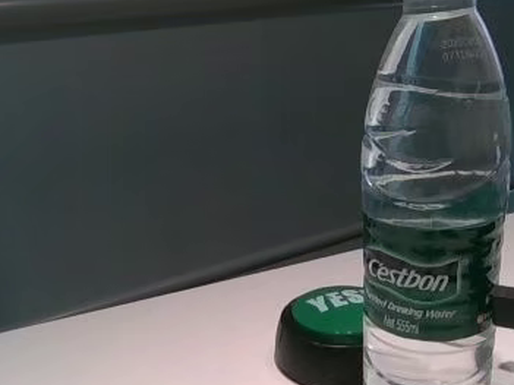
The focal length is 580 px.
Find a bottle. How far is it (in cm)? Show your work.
Location: (435, 142)
Opposite edges: (362, 188), (507, 194)
Size in the image = sqrt((507 - 362)^2 + (194 - 188)^2) = 145 px
Actual size: about 5.7 cm
Distance from the camera = focal length * actual size / size in the image = 580 * 5.7 / 145 = 22.8 cm
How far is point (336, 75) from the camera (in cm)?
99.7
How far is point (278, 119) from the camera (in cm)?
97.4
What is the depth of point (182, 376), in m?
0.365
